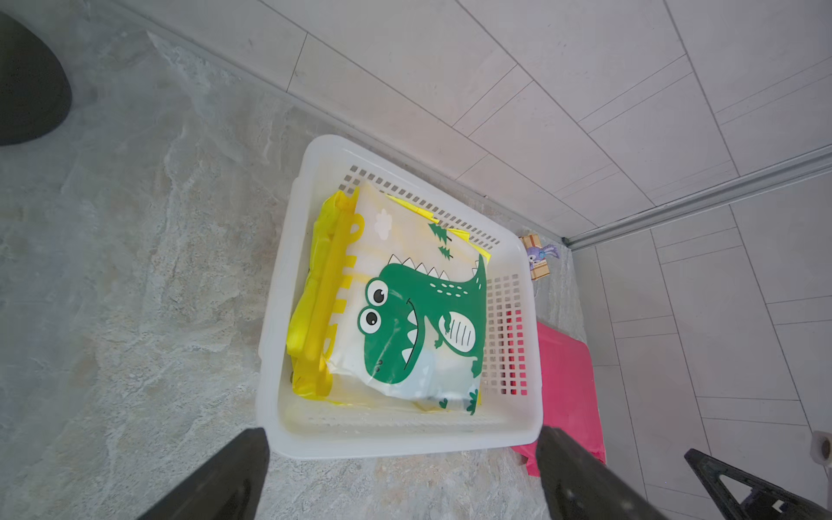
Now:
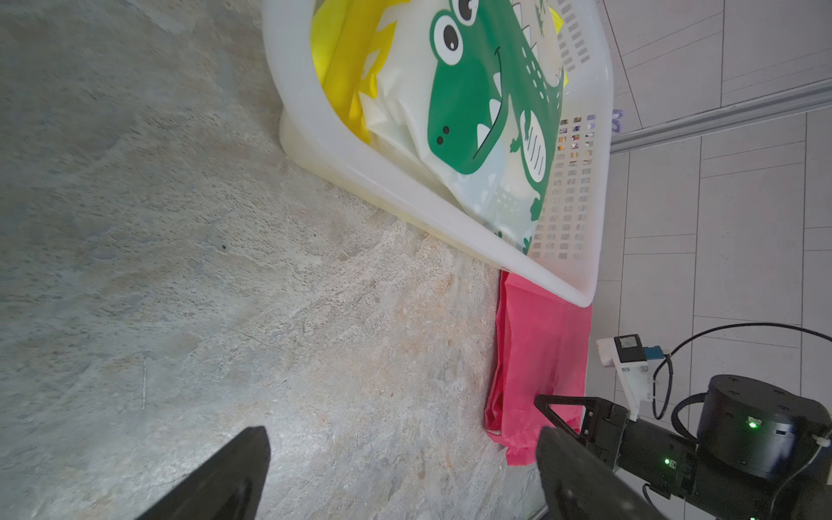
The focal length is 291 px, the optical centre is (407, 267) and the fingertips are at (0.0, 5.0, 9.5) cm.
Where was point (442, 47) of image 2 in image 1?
[366, 326]
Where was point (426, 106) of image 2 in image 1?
[362, 359]
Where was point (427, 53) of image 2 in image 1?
[357, 334]
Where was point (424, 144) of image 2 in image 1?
[366, 376]
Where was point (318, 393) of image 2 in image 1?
out of view
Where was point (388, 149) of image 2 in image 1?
[344, 385]
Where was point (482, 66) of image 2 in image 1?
[396, 320]
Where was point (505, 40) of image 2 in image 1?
[414, 290]
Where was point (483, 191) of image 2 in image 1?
[421, 380]
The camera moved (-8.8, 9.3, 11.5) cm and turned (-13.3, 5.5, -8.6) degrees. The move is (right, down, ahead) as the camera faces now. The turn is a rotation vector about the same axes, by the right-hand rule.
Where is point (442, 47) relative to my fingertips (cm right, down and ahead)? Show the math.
In image 1: (366, 326)
Lens distortion: small, but non-square pixels can throw off triangulation
Estimated depth ≈ 16.1 cm
Right of the camera ≈ 1.9 cm
Down from the camera ≈ -11.5 cm
From the fingertips = (right, down, depth) - fingertips = (1.9, -11.5, 16.1) - (0.0, 5.0, 9.5) = (1.9, -16.5, 6.6) cm
Between the fingers? no
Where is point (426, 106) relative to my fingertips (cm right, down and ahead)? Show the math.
In image 1: (362, 359)
Lens distortion: small, but non-square pixels can throw off triangulation
Estimated depth ≈ 16.5 cm
Right of the camera ≈ 1.0 cm
Down from the camera ≈ -8.6 cm
From the fingertips = (right, down, depth) - fingertips = (1.0, -8.6, 16.5) - (0.0, 5.0, 9.5) = (1.0, -13.6, 7.0) cm
Between the fingers? no
